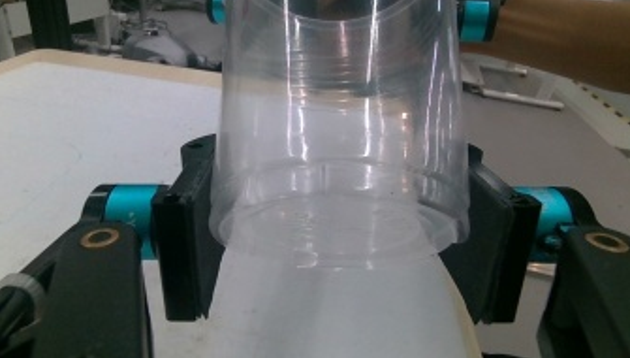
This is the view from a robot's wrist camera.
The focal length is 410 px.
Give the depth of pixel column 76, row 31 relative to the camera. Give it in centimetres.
Close to 243.3cm.
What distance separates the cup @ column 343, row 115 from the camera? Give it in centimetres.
Depth: 7.7cm.
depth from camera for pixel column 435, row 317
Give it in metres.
The depth is 0.258m.
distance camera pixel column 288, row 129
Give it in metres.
0.078m from the camera.
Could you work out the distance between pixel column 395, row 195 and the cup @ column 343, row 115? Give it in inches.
They're about 0.7in apart.
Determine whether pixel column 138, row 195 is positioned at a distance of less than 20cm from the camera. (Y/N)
Y
